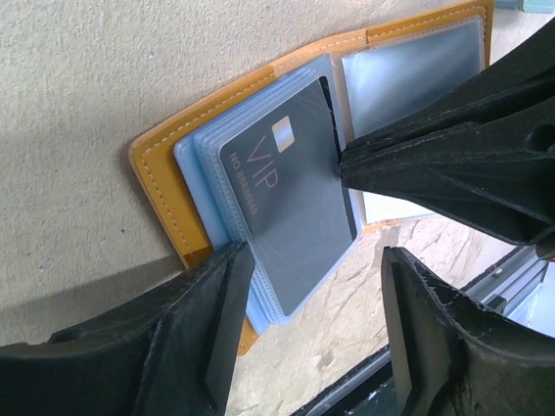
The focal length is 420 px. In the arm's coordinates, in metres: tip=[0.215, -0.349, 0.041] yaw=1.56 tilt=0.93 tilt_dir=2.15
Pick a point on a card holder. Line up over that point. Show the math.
Card holder: pixel (153, 161)
Spot straight below the gripper: (279, 235)
Gap right in the image ≈ -0.041 m
Gap up in the image ≈ 0.038 m
Image right, in the arm's axes = (cos(yaw), sin(yaw)) = (cos(1.56), sin(1.56)) = (0.011, 1.000)
Image up, in the arm's axes = (-sin(yaw), cos(yaw)) = (-1.000, 0.011)
Move = gap right · image right + gap up · image up = -0.041 · (0.011, 1.000) + 0.038 · (-1.000, 0.011) = (-0.038, -0.041) m
Goal = tip + move = (0.215, -0.349) + (-0.038, -0.041) = (0.177, -0.390) m
Distance to move = √((-0.038)² + (-0.041)²) = 0.056 m
Lined up before moving (within 0.02 m)? 0.056 ≥ 0.02, so no
